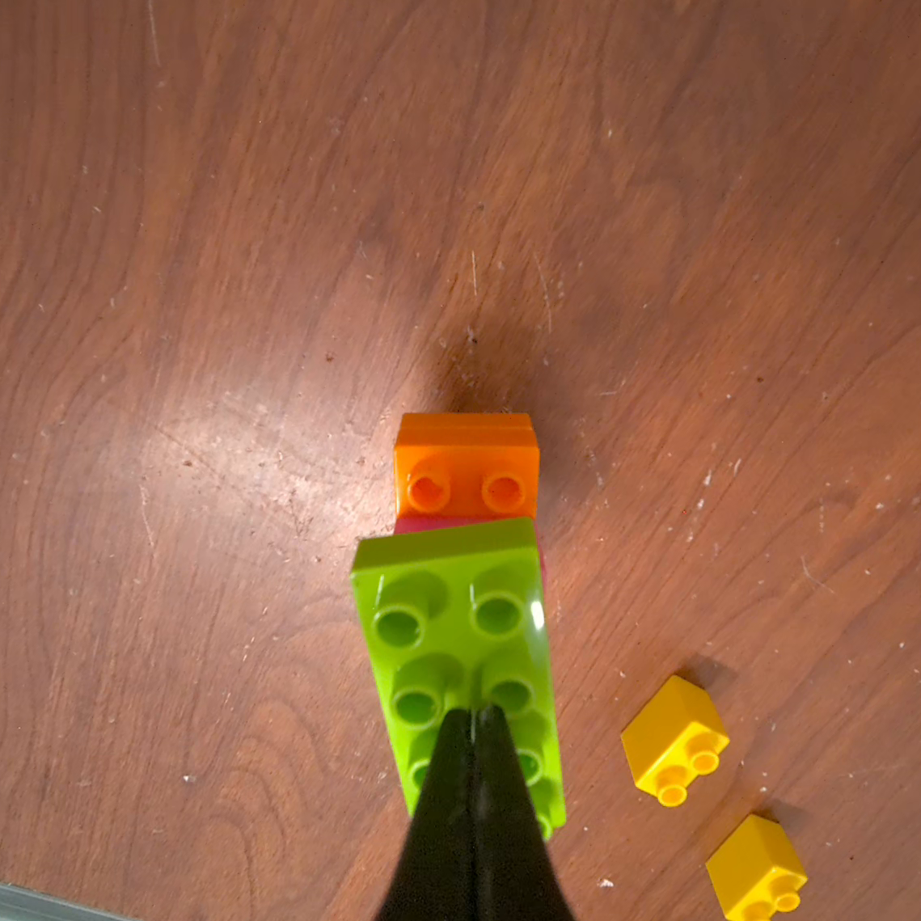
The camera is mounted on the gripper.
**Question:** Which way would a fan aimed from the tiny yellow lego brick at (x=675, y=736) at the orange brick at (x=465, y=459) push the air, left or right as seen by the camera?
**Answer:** Left.

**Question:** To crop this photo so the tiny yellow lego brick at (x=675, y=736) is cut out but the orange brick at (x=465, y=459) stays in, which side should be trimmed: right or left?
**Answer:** Right.

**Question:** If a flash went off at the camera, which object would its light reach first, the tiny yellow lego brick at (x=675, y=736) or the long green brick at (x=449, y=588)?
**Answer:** The long green brick.

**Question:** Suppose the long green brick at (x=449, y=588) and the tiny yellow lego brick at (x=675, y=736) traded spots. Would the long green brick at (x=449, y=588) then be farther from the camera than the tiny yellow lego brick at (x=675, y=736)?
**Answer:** Yes.

